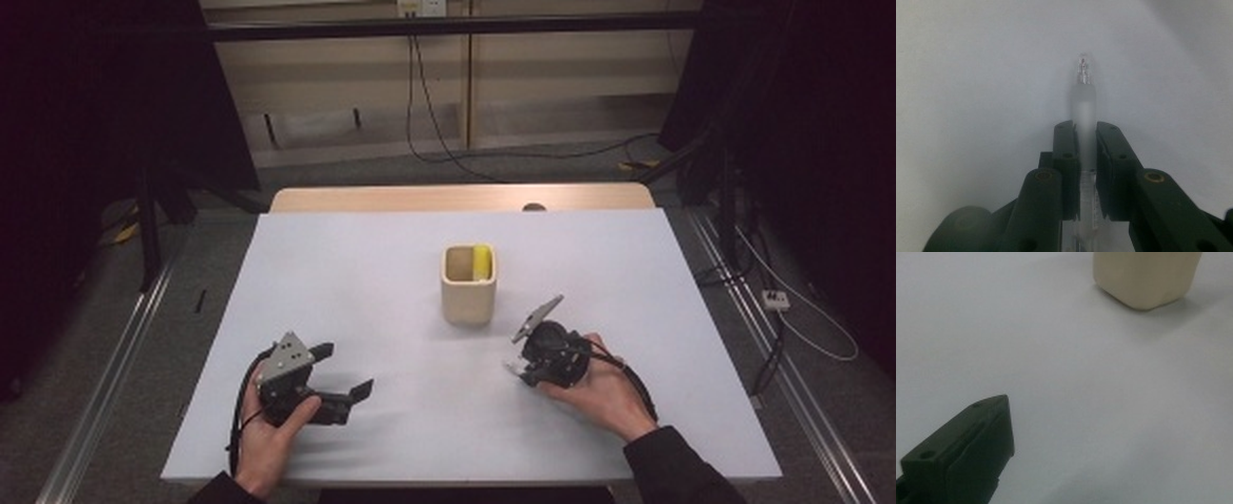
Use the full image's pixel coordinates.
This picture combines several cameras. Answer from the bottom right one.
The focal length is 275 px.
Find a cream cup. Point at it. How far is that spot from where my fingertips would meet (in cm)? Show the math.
Where the fingertips would meet: pixel (1132, 404), depth ≈ 11.2 cm
Cream cup: pixel (1147, 266), depth ≈ 21.9 cm
Ahead = object depth − fingertip depth = 21.9 − 11.2 = 10.7 cm
Right of the fingertips ≈ 2.2 cm
Down from the fingertips ≈ -10.4 cm
Straight-line distance = √(ahead² + right² + down²) = √(10.7² + 2.2² + (-10.4)²) = 15.1 cm
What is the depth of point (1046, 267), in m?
0.30
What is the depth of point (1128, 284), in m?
0.24
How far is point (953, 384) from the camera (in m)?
0.17
